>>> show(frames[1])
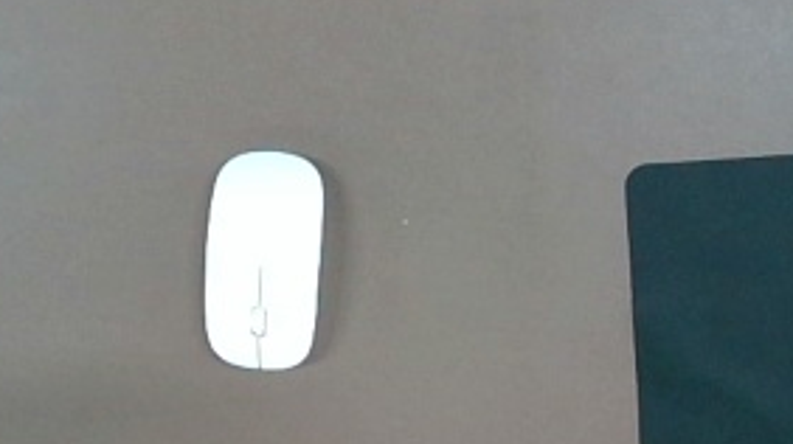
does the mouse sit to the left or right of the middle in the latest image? Left.
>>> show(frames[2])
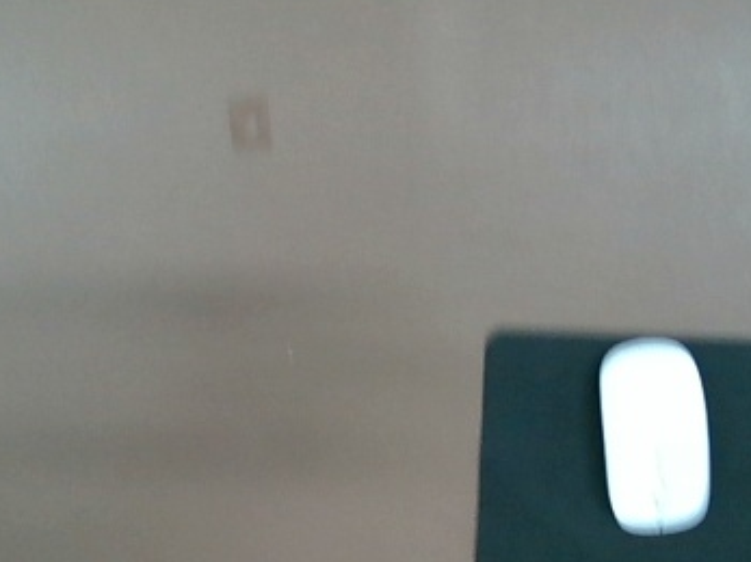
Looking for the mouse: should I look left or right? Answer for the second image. Right.
